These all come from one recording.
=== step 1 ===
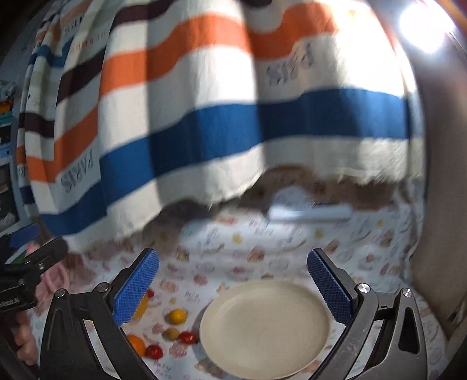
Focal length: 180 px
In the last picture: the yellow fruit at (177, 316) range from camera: 0.24 m
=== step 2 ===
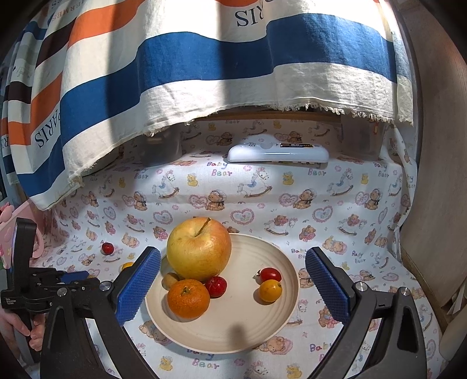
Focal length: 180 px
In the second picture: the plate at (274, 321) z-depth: 0.16 m
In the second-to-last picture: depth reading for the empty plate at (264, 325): 0.23 m
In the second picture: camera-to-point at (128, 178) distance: 0.26 m
